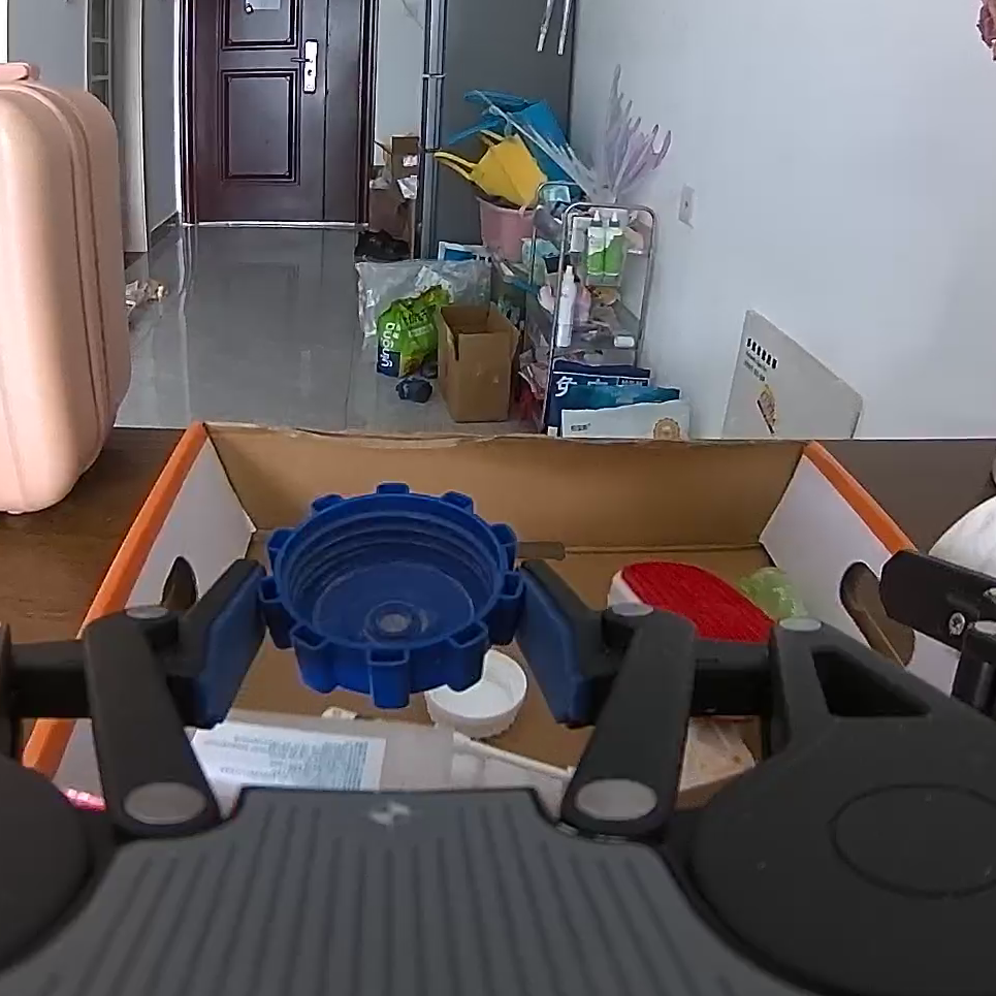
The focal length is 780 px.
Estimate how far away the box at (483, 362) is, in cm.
238.3
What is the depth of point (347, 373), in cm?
263.4
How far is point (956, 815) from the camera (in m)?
0.046
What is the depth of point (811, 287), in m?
1.178
